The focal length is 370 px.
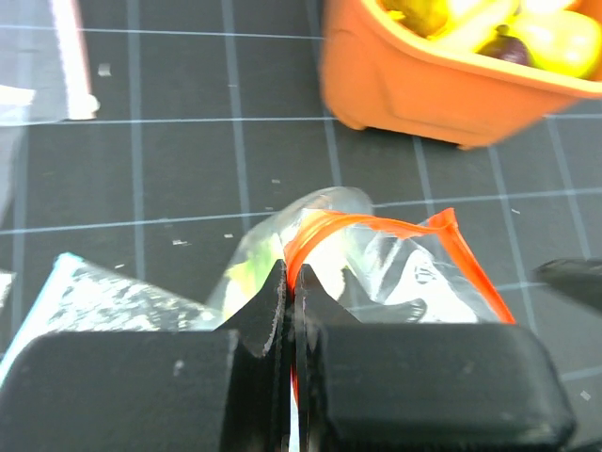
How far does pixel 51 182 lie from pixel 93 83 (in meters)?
0.11

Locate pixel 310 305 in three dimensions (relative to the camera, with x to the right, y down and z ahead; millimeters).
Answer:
(2, 21, 98)

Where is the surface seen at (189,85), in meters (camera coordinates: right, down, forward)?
(-0.122, -0.155, 0.399)

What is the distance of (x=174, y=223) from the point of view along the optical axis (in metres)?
0.36

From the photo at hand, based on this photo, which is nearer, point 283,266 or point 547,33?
point 283,266

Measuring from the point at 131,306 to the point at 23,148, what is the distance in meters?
0.18

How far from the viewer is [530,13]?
0.35 m

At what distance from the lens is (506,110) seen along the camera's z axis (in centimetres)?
33.9

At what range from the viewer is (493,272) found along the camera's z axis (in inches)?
16.82

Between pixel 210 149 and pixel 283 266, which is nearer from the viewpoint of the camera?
pixel 283 266

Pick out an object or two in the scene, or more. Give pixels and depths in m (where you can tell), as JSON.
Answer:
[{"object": "orange basket", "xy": [443, 99], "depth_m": 0.328}, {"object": "red-orange zipper strip", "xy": [324, 226]}]

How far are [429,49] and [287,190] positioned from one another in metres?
0.19

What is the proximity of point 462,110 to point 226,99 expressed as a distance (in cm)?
24.3

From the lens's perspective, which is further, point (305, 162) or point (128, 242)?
point (305, 162)

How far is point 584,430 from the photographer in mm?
409

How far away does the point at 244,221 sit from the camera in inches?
14.93

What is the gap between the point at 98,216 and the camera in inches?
13.80

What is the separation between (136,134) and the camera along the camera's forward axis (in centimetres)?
37.6
